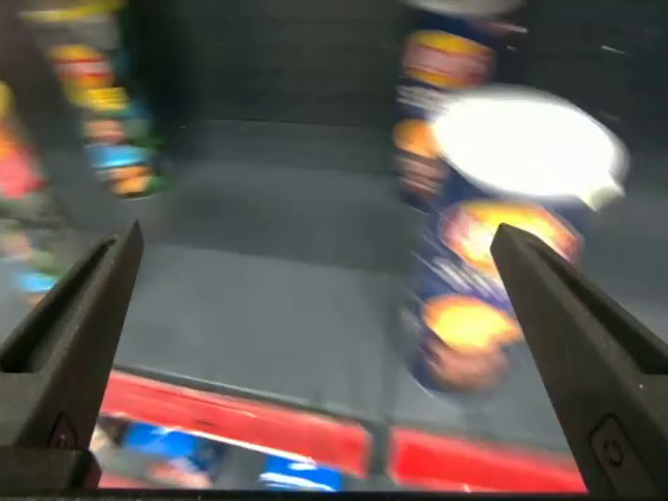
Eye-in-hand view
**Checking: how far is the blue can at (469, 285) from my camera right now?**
25.7 cm

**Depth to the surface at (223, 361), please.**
36.6 cm

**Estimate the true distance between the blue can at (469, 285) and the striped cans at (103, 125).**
38.4 cm

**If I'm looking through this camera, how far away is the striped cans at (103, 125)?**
43.7 cm

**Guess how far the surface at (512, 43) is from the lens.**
45.2 cm

